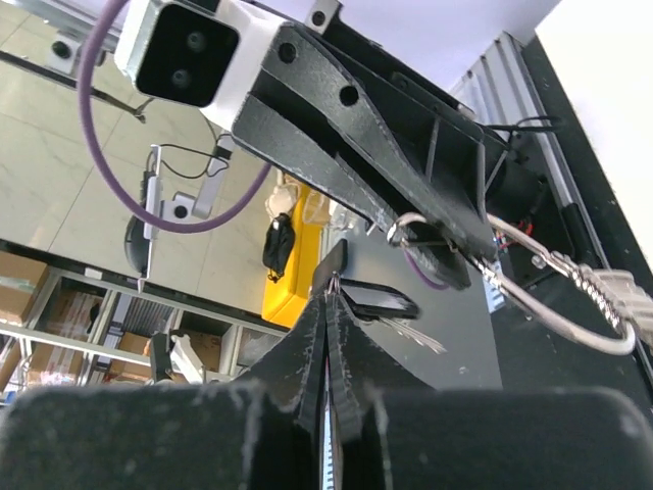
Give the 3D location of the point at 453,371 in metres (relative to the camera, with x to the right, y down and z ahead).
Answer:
(0.145, 0.144, 0.498)

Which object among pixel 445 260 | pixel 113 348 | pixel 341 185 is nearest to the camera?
pixel 445 260

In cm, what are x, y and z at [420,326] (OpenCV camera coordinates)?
(12.6, 10.8, 58.3)

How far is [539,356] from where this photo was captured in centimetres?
40.3

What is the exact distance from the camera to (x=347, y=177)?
0.175 metres

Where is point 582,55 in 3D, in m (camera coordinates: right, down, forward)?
(0.284, -0.210, 0.483)

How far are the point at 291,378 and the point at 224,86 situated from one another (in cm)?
17.8

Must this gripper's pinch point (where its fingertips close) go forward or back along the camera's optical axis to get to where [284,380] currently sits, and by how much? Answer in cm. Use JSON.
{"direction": "back", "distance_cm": 7.1}

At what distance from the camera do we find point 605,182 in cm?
40.7

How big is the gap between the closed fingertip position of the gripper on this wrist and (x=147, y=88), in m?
0.130

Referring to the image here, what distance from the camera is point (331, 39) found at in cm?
19.8

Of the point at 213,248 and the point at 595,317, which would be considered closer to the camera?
the point at 595,317

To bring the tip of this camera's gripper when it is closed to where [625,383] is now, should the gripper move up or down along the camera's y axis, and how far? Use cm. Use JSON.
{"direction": "down", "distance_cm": 8.6}

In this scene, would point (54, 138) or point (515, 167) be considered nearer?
point (515, 167)

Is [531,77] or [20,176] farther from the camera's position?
[20,176]

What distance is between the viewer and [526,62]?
588 mm

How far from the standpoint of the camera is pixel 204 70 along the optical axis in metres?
0.209

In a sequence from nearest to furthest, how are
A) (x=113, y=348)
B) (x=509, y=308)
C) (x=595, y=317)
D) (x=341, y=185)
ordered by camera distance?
(x=341, y=185), (x=595, y=317), (x=509, y=308), (x=113, y=348)

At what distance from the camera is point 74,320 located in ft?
7.618

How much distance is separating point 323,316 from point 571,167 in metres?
0.428

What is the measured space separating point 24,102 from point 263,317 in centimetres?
180.8

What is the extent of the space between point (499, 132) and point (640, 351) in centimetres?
31.8

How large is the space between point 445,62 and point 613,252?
1.449ft

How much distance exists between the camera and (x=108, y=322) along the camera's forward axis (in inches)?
94.68

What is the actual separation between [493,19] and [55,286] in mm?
2382

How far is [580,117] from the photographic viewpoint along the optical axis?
0.456 m

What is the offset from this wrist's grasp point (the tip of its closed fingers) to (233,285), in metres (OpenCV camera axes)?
(-0.572, 0.229, 2.557)
